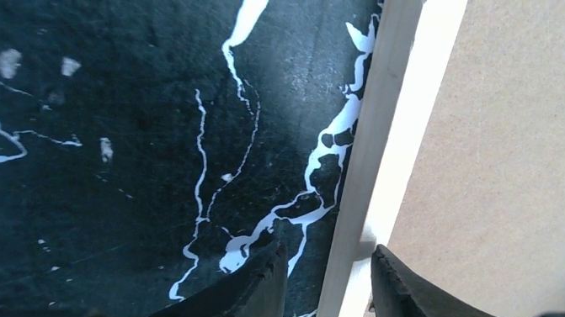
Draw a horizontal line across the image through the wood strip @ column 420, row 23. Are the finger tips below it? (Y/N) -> Y.
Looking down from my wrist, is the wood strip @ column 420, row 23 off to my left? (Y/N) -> N.
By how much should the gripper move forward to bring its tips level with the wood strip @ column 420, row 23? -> Roughly 22 mm.
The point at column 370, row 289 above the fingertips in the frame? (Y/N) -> N.
